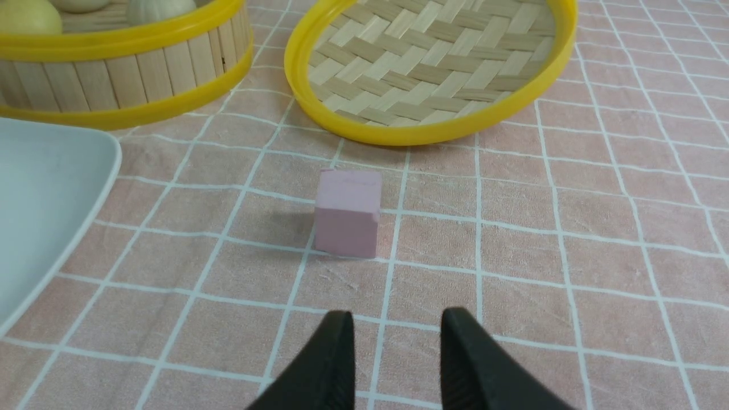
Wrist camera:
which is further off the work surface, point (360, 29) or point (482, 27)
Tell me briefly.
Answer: It's point (482, 27).
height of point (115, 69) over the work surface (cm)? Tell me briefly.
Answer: It's 4.2 cm up.
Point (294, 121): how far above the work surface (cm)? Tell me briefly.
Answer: It's 0.0 cm up.
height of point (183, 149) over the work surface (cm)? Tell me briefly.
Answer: It's 0.0 cm up.
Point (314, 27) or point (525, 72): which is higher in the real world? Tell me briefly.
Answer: It's point (525, 72).
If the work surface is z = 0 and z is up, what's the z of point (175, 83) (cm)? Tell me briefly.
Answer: It's 2.4 cm up.
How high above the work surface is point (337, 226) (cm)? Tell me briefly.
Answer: Its height is 2.3 cm.
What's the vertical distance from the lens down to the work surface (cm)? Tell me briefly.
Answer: The camera is at 21.4 cm.
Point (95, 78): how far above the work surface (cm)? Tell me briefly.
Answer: It's 3.8 cm up.
